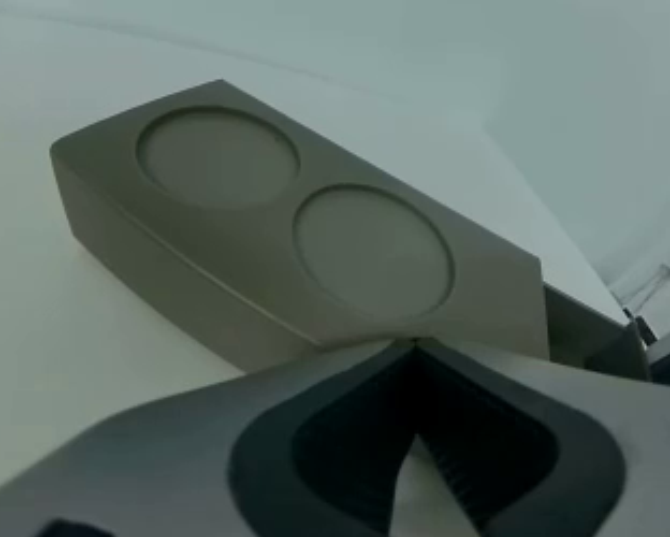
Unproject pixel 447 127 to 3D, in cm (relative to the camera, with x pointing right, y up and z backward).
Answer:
(16.6, 21.0, -43.4)

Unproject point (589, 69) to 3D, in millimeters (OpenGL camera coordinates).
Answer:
(455, 345, -393)

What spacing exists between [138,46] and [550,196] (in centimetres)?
82.0

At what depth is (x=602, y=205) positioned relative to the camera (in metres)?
0.680

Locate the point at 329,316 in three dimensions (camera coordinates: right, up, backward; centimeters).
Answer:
(-0.2, -1.9, -13.4)

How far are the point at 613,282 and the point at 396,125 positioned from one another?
1.250m

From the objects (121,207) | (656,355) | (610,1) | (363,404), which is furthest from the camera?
(610,1)

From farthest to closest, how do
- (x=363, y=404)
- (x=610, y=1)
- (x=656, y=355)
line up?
(x=610, y=1)
(x=656, y=355)
(x=363, y=404)

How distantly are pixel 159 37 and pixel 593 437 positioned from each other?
19.87 inches

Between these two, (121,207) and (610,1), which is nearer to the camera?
(121,207)

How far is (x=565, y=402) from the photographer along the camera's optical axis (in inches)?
2.47

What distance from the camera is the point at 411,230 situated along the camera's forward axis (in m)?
0.161

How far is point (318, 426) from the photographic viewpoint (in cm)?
7.4

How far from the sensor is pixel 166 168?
0.138 m

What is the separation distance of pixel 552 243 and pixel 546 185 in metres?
0.387

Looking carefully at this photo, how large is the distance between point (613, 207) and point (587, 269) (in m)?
0.633

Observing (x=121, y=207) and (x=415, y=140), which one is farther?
(x=415, y=140)

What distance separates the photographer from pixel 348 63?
390 millimetres

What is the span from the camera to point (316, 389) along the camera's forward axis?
0.273 ft

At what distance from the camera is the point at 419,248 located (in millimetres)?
155

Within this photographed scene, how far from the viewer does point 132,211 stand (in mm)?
127
